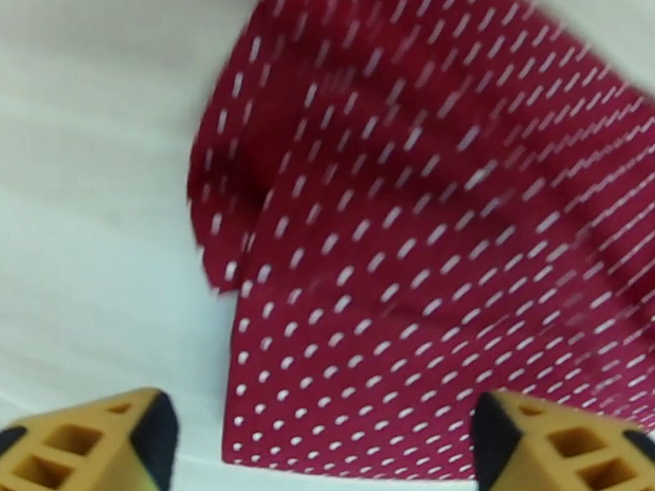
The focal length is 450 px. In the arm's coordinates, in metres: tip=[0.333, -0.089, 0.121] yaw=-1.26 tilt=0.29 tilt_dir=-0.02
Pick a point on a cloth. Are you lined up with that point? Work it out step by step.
Cloth: at (444, 212)
Going straight down, the gripper lands at: (305, 287)
Gap right in the picture ≈ 0.054 m
Gap up in the picture ≈ 0.027 m
Picture right, in the arm's axes = (cos(yaw), sin(yaw)) = (cos(-1.26), sin(-1.26)) = (0.306, -0.952)
Picture up, in the arm's axes = (-sin(yaw), cos(yaw)) = (0.952, 0.306)
Move = gap right × picture right + gap up × picture up = 0.054 × (0.306, -0.952) + 0.027 × (0.952, 0.306) = (0.042, -0.043) m
New position = tip + move = (0.333, -0.089) + (0.042, -0.043) = (0.375, -0.132) m
Distance to move = √(0.042² + (-0.043)²) = 0.060 m
Lined up (within 0.02 m)? 0.060 ≥ 0.02, so no
